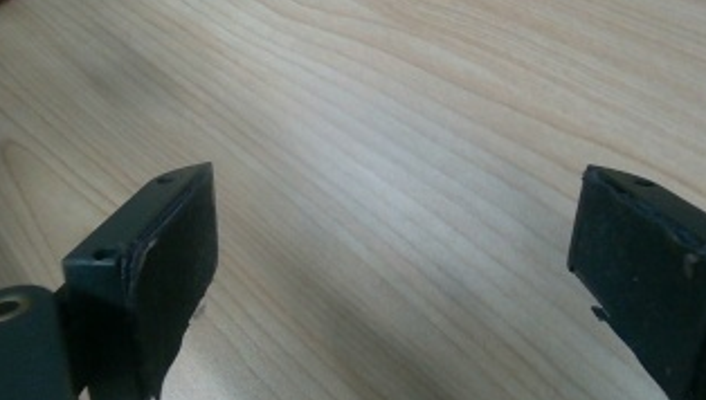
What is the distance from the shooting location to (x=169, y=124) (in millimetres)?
173

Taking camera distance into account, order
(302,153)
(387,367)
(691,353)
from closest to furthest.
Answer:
1. (691,353)
2. (387,367)
3. (302,153)

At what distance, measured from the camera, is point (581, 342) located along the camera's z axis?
0.12 metres

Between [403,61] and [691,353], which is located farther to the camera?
[403,61]

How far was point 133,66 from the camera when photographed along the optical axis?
0.19m

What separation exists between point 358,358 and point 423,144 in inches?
2.71

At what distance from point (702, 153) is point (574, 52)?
5.1cm

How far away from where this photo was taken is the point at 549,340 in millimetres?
126

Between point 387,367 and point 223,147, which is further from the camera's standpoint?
point 223,147

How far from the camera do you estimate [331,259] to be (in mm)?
143

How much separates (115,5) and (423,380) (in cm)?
19.8

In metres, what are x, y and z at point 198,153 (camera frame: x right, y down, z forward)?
(-0.053, -0.016, 0.166)

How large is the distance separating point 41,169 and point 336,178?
0.11 metres

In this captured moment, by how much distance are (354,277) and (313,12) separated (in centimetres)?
11.2

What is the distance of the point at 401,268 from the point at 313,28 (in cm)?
10.4

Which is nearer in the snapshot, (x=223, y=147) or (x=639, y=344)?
(x=639, y=344)

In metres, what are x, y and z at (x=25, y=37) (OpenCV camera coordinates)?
(-0.142, -0.071, 0.205)

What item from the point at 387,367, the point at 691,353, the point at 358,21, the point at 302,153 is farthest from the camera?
the point at 358,21

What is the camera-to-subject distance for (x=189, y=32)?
195 millimetres

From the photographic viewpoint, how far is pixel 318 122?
166 millimetres

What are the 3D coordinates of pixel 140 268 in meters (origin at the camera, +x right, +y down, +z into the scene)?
(-0.028, 0.009, 0.065)

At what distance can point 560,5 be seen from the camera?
0.18 meters

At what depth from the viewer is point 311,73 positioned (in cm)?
17.7
